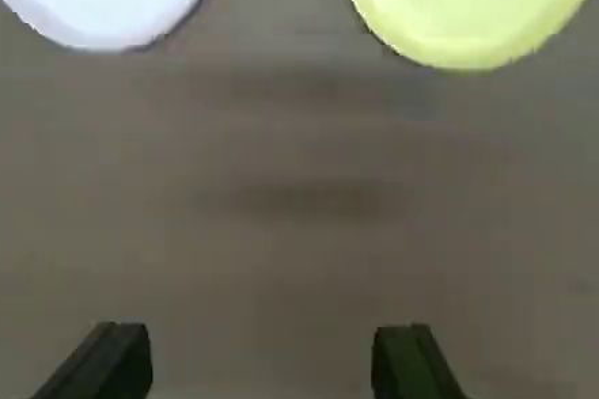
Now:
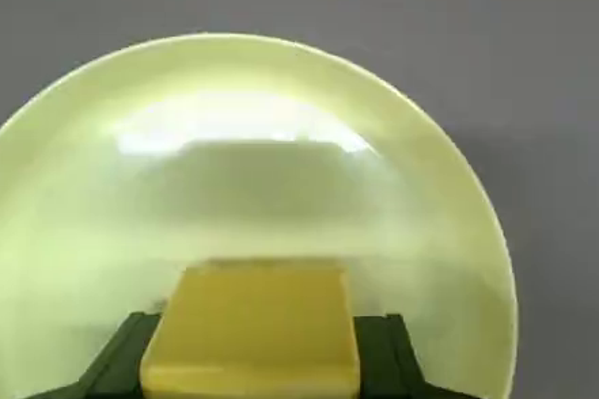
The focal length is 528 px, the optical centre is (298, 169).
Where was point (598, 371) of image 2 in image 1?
out of view
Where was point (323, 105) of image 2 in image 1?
out of view
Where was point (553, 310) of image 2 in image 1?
out of view
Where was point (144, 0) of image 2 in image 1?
out of view
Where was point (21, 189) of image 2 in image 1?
out of view
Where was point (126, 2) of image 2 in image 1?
out of view
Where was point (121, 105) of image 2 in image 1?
out of view
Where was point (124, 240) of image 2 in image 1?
out of view
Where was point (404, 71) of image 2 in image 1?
out of view
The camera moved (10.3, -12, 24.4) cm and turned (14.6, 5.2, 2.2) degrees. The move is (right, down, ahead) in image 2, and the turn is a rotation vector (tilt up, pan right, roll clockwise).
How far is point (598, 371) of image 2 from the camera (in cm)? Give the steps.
Same point in image 1: out of view, so can't triangulate
Estimated depth ≈ 18.7 cm
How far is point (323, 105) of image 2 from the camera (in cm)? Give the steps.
Same point in image 1: out of view, so can't triangulate
Estimated depth ≈ 17.4 cm
